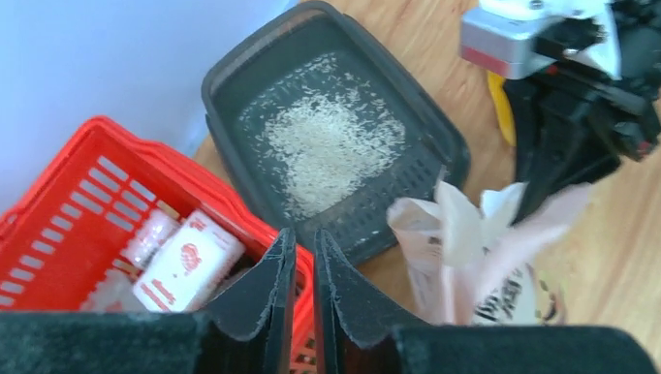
If I'm looking through this camera, how far away is point column 169, row 30? Use millimetres. Return JSON.
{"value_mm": 593}
Which has the lower depth value, point column 624, row 152 or point column 149, row 285? Return JSON.
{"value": "point column 624, row 152"}
I need the depth offset of point column 172, row 92 relative to point column 568, row 169, please. Use millimetres. Return JSON.
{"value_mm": 354}
Would you say point column 189, row 233 is behind point column 229, row 86, depth-wise, from the camera's view? Return JSON.
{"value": false}
Please estimate how far point column 568, row 169 lies from point column 189, row 233. Use millimetres. Return JSON.
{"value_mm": 355}
